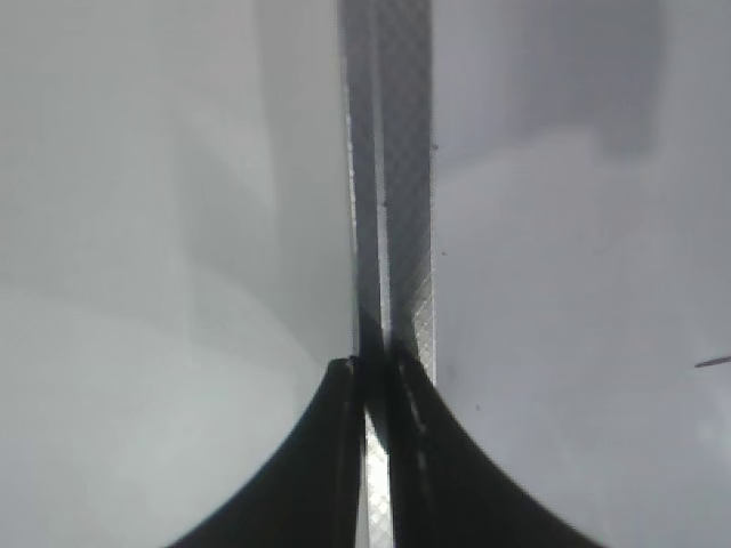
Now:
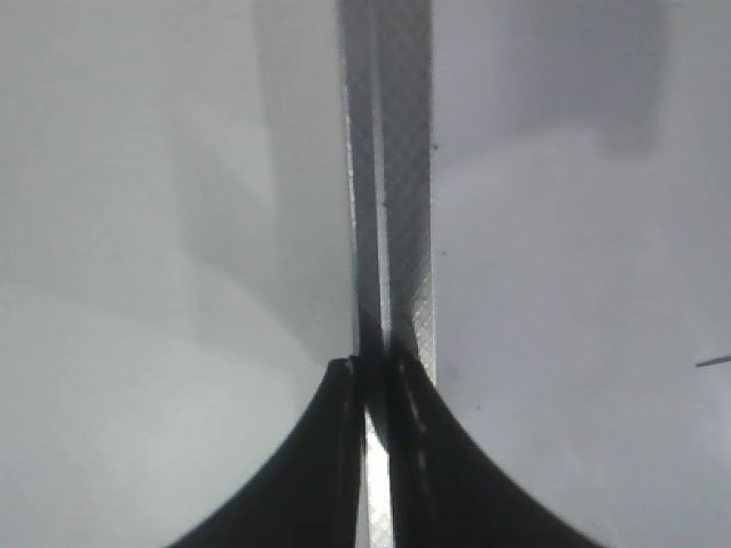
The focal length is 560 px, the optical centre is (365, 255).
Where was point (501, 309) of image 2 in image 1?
[502, 311]
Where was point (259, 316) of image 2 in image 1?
[261, 319]
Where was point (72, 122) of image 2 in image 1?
[76, 126]
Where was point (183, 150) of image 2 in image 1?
[185, 153]
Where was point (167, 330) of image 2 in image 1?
[169, 333]
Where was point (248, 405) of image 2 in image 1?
[250, 408]
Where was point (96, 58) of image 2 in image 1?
[100, 63]
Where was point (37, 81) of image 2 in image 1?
[41, 86]
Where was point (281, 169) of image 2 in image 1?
[283, 172]
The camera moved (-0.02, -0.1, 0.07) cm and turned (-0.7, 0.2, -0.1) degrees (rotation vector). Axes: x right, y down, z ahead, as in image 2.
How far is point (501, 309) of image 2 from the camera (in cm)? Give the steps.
In image 1: (502, 311)
Lens distortion: small
With the camera's turn undone = (502, 311) rotated by (0.7, -0.2, 0.1) degrees = (500, 304)
Disparity in y = 304 - 309 = -5 px, too small to triangulate
Depth ≈ 13.5 cm
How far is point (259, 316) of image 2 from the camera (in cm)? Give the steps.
In image 1: (261, 319)
Lens distortion: small
With the camera's turn undone = (261, 319) rotated by (0.7, -0.2, 0.1) degrees = (259, 312)
Disparity in y = 312 - 316 = -4 px, too small to triangulate
Depth ≈ 14.2 cm
